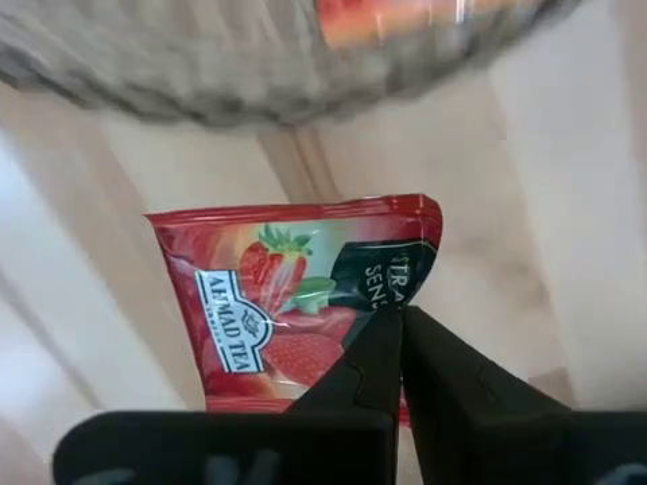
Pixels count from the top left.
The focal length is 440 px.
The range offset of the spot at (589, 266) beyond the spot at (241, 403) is 0.045 m.
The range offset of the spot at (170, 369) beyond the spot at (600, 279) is 0.032 m.
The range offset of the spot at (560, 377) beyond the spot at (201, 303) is 0.071 m.
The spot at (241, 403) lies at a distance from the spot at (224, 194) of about 0.078 m.
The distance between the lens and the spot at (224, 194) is 0.165 m.
